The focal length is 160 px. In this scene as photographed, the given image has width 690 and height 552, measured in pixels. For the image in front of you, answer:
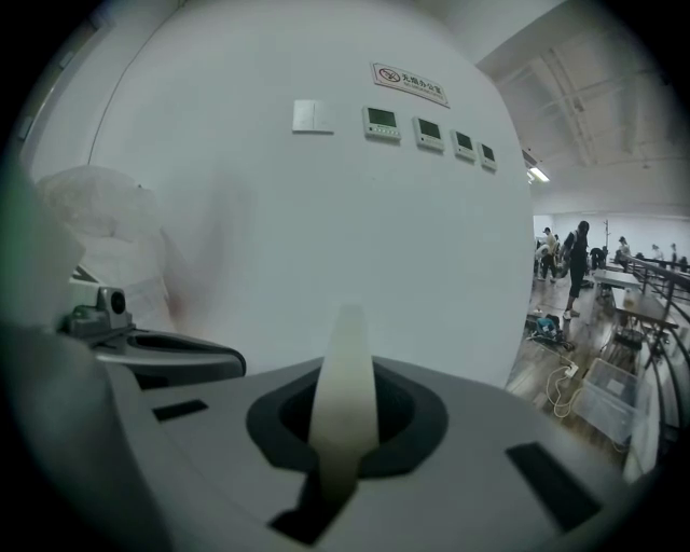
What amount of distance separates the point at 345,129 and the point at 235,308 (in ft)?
1.45

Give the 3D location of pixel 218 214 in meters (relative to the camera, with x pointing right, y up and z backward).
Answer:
(-0.252, 0.120, -0.252)

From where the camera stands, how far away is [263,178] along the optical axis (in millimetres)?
263

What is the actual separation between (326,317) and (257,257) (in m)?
0.18

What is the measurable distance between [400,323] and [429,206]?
0.957 ft

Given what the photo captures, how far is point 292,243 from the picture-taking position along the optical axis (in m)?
0.29

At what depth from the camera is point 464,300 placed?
413 millimetres

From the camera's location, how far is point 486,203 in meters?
0.39

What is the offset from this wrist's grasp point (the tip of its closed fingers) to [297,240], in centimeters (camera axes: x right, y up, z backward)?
(-9.1, 11.9, -18.9)

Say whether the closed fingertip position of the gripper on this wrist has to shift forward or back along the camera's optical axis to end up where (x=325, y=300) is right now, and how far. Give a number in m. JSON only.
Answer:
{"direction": "forward", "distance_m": 0.217}

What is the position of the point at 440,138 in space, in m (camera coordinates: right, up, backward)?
(0.245, 0.368, -0.321)

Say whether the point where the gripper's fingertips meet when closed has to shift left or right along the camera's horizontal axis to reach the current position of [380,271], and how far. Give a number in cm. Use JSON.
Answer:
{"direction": "right", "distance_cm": 7.4}

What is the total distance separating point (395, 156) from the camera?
0.31 m

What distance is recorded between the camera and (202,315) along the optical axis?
0.27m

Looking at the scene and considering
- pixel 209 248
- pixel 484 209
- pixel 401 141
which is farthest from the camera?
pixel 484 209

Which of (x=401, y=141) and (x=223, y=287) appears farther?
(x=401, y=141)

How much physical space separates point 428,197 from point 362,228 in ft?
0.61

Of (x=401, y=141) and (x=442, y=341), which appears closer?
(x=401, y=141)

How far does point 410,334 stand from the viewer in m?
0.38

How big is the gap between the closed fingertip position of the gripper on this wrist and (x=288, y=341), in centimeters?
25.7

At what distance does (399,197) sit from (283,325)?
1.206 ft

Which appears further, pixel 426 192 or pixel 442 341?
pixel 442 341

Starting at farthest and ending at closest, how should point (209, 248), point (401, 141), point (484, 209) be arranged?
point (484, 209), point (401, 141), point (209, 248)

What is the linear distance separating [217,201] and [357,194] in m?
0.28

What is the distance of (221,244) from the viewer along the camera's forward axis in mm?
262

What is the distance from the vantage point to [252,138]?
0.24m

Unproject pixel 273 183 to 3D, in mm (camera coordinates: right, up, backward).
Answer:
(-144, 176, -269)
